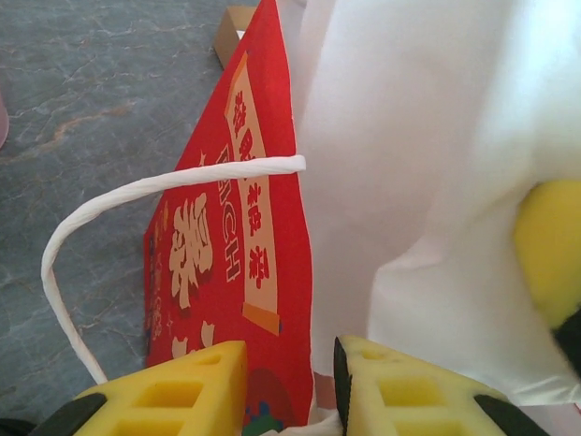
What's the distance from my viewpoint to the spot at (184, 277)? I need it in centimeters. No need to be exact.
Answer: 21 centimeters.
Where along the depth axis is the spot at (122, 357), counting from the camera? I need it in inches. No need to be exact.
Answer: 12 inches.
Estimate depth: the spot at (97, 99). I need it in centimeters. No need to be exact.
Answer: 37 centimeters.
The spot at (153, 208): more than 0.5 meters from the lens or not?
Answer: No.
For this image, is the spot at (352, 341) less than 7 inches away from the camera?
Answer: Yes.
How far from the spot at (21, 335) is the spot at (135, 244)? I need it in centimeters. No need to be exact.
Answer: 11 centimeters.
